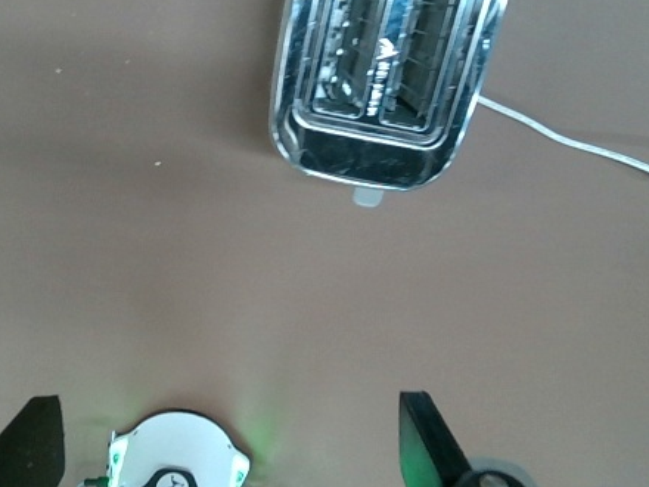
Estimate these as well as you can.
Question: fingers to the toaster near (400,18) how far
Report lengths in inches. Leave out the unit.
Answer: 12.8

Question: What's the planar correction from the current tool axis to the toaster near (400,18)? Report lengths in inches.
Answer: 4.2 right and 6.2 up

